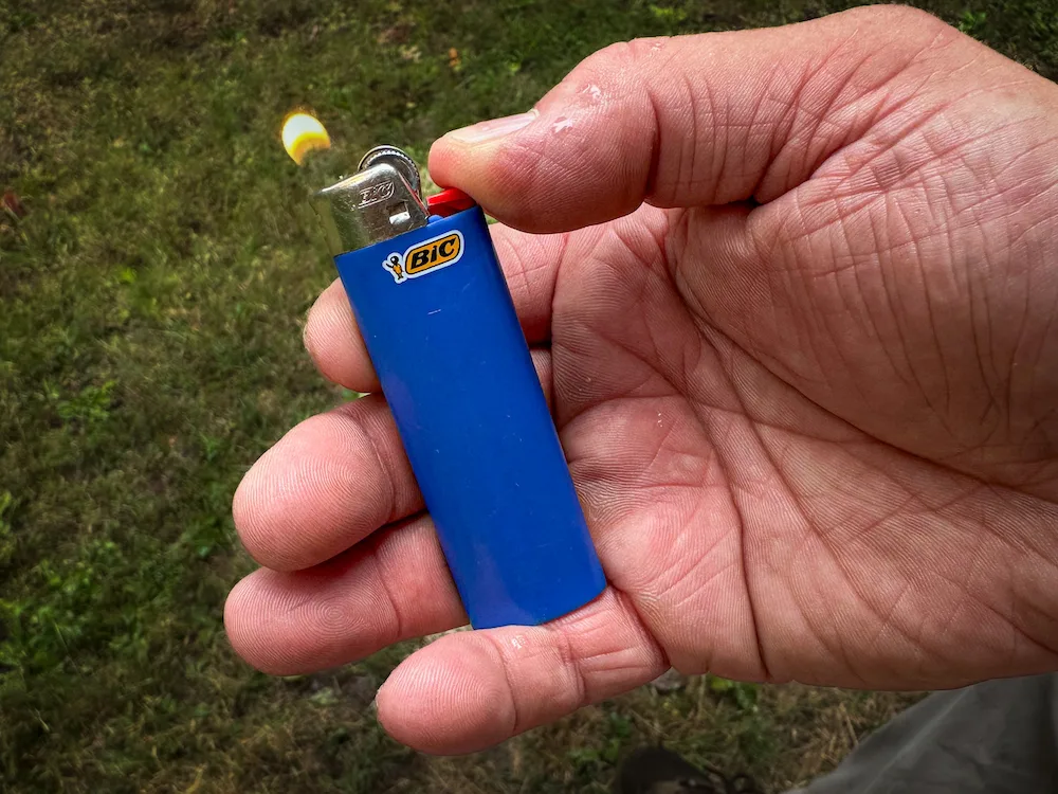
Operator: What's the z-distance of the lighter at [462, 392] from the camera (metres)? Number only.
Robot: 0.19
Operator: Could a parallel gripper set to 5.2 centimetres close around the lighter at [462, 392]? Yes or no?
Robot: yes
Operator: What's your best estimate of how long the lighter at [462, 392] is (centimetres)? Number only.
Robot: 8
